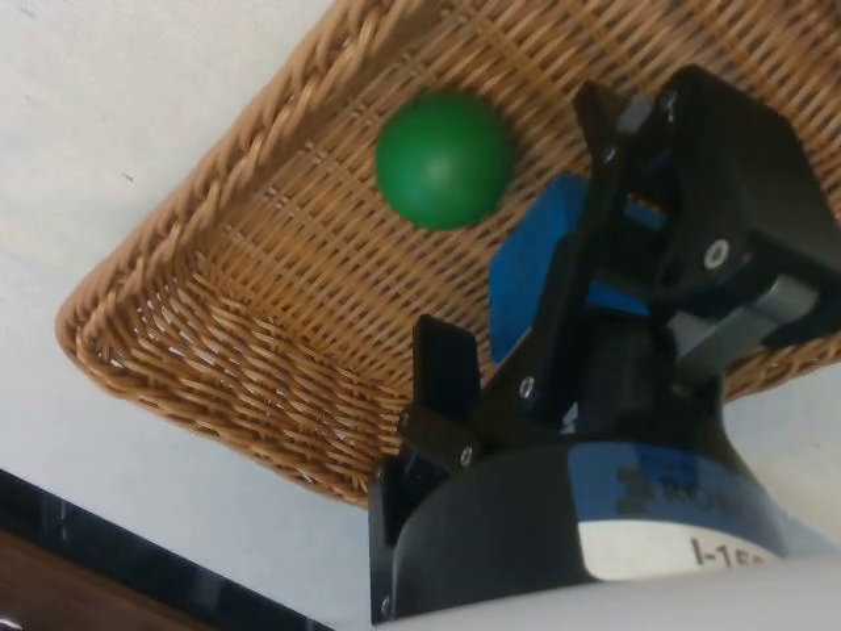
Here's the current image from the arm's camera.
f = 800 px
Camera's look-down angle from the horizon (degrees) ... 43 deg
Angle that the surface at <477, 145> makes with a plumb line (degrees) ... 35 deg
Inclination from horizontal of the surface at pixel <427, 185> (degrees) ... 14 deg
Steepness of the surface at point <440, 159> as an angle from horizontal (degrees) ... 33 deg
